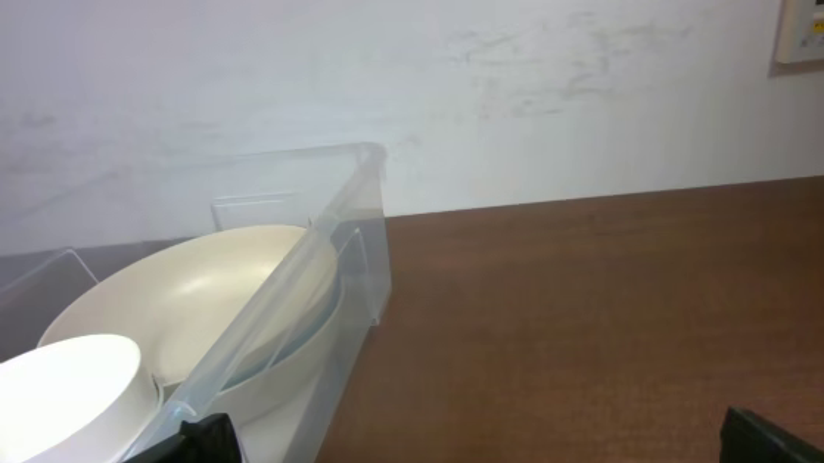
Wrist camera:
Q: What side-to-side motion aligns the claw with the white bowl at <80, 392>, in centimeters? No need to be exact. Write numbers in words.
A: Left: sixteen centimetres.
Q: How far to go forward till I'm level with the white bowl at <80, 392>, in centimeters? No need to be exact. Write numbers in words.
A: Eight centimetres.
